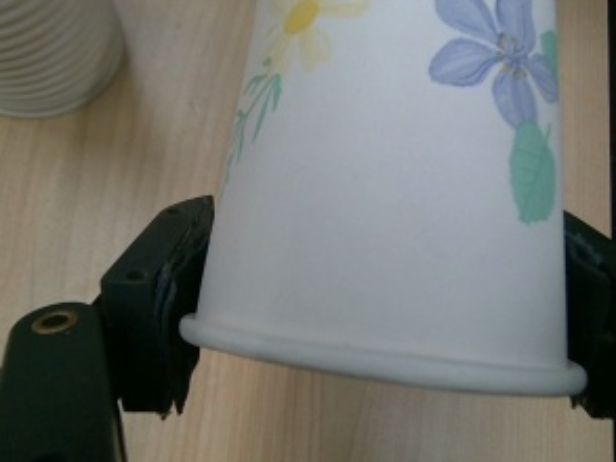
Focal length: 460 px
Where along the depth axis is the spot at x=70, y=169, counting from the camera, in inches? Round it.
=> roughly 7 in
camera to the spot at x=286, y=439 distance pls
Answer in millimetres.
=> roughly 181 mm
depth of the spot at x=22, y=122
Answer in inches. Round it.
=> roughly 7 in
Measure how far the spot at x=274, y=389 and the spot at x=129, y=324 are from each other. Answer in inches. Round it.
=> roughly 5 in
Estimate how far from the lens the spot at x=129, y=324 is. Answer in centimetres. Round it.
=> roughly 7 cm
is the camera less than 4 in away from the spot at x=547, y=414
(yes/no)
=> no
